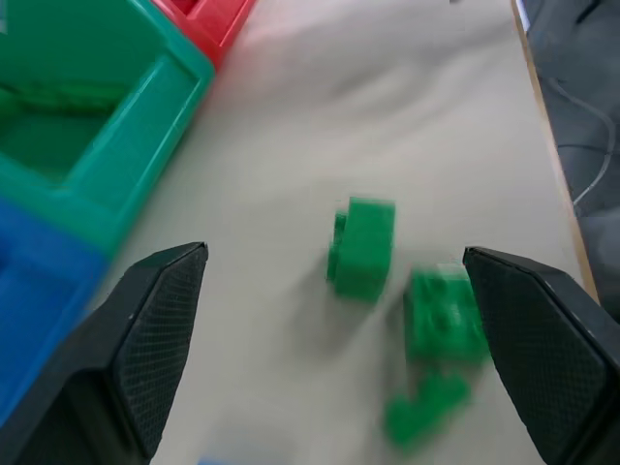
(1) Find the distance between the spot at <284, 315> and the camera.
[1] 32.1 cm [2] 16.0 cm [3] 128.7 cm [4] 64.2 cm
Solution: 2
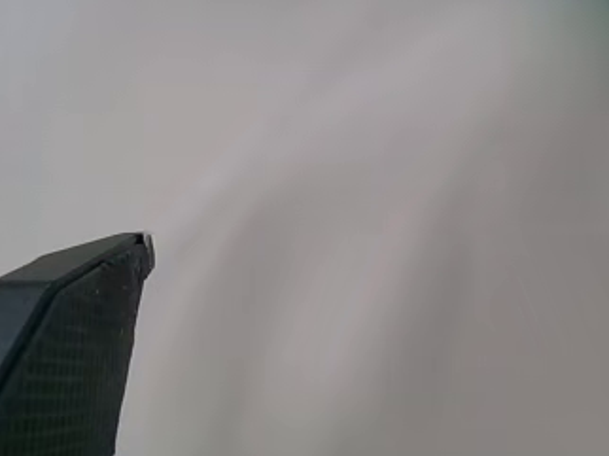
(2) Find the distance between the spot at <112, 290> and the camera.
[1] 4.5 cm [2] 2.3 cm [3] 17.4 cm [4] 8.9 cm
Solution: 4
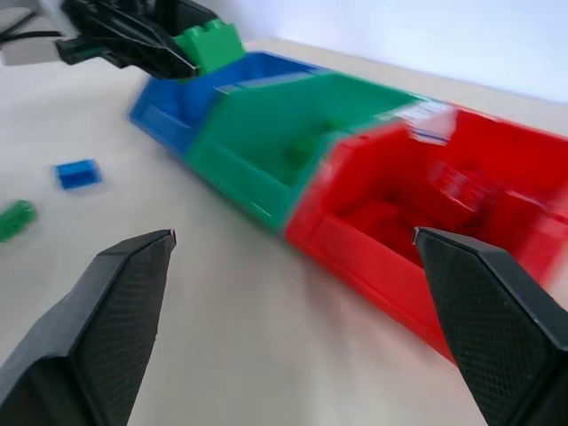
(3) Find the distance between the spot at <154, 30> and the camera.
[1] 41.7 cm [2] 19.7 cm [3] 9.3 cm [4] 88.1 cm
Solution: 2
